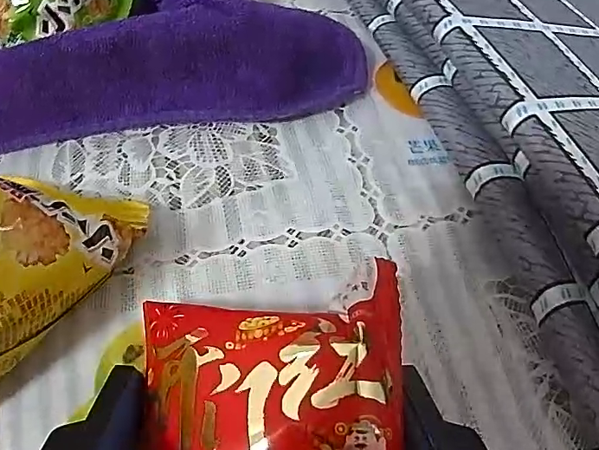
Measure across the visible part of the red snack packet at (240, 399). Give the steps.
True span ≈ 5.0 cm
Edges: (146, 404), (404, 392)
Span in pixels = √((404 - 146)² + (404 - 392)²) = 258 px
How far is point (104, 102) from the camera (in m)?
0.167
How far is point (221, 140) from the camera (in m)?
0.172
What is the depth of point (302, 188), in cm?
16.0
